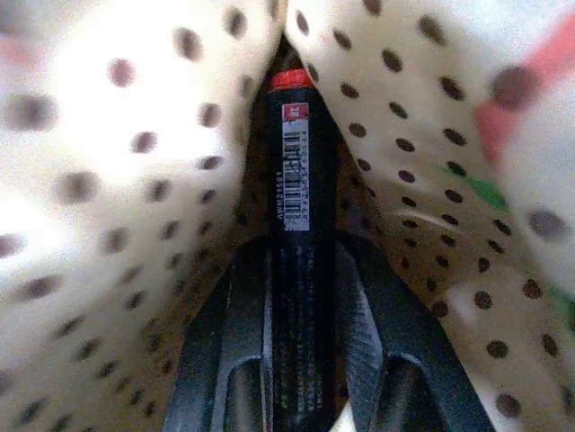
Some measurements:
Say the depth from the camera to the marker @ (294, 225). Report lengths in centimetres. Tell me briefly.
Measured from the camera, the marker @ (294, 225) is 8.3 centimetres away.

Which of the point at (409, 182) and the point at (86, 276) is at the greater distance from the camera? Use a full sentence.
Of the point at (409, 182) and the point at (86, 276), the one sitting further away is the point at (409, 182).

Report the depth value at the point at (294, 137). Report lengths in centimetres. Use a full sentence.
The range from the camera to the point at (294, 137) is 7.8 centimetres.

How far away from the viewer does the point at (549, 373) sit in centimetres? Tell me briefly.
The point at (549, 373) sits 6.5 centimetres from the camera.

